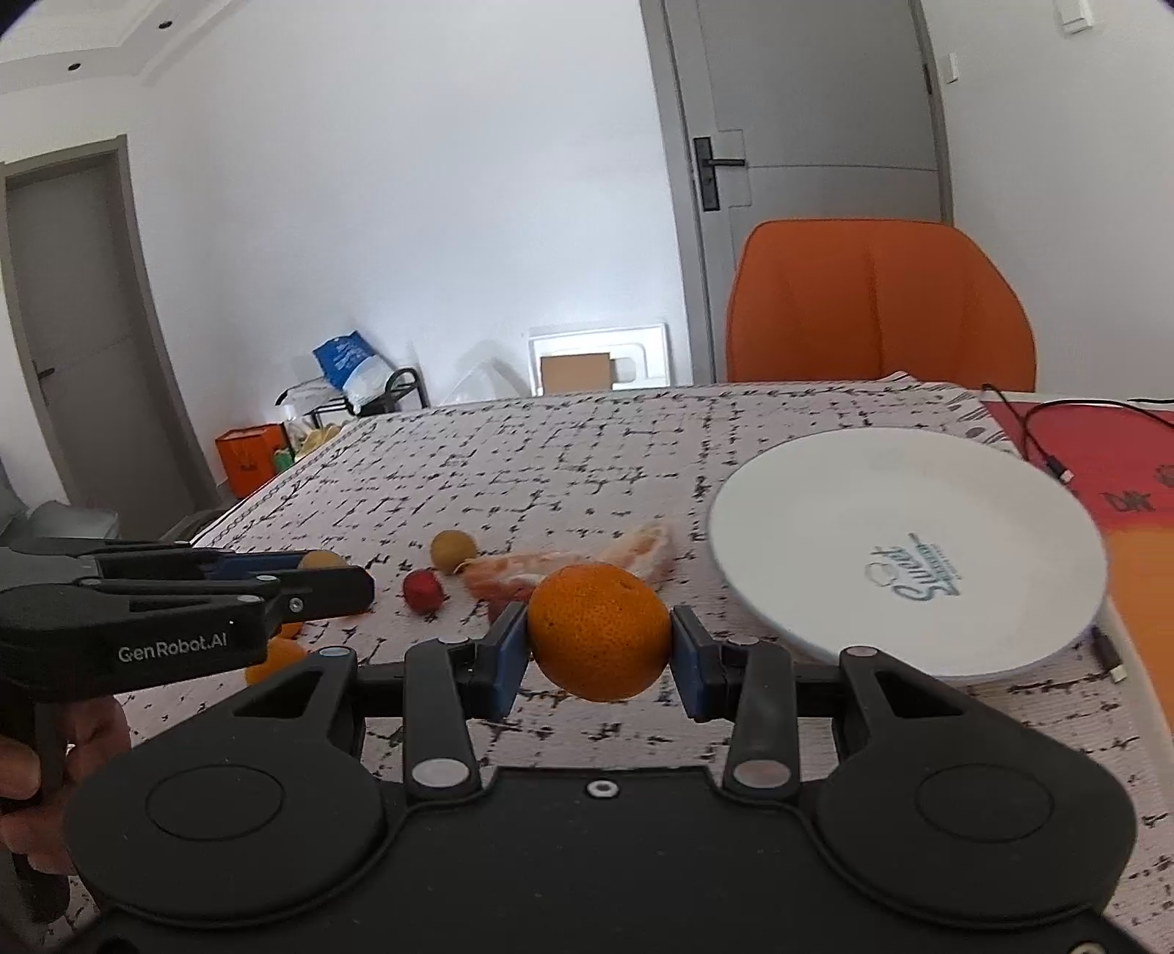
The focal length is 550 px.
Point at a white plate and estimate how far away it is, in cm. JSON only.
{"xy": [935, 551], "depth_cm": 25.1}
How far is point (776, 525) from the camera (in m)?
0.278
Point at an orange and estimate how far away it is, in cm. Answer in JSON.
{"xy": [601, 634], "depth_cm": 11.9}
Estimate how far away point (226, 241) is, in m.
1.821
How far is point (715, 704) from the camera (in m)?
0.093
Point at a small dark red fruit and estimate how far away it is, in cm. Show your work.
Location: (422, 588)
Endpoints: (416, 570), (430, 613)
Apparent size = √((430 - 416)² + (613 - 570)²) = 45 px
True size ≈ 2.4 cm
Distance = focal length × true size / apparent size = 550 × 2.4 / 45 = 29.3 cm
